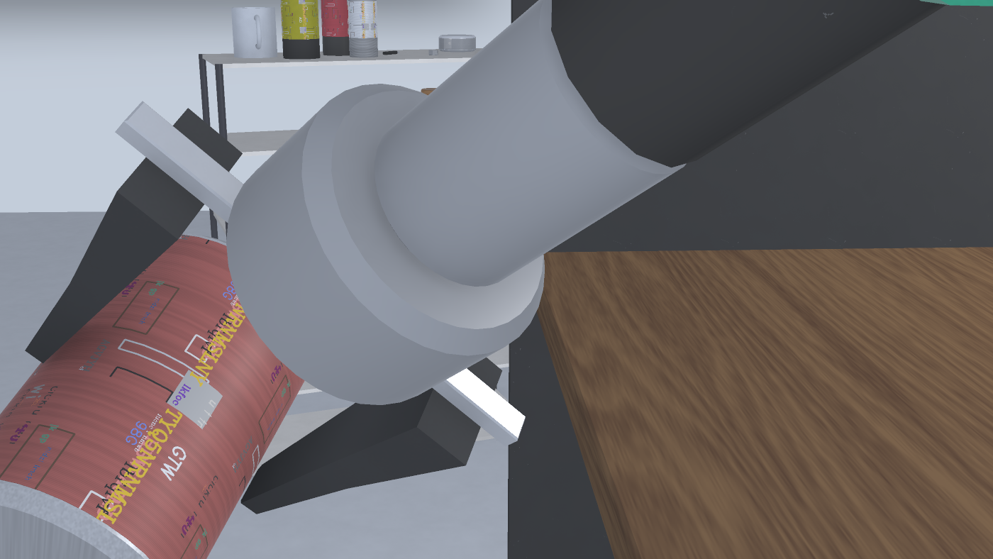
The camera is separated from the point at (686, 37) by 17.1 cm.
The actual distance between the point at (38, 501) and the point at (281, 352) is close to 9.3 cm.
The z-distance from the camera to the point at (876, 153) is 96.2 cm.
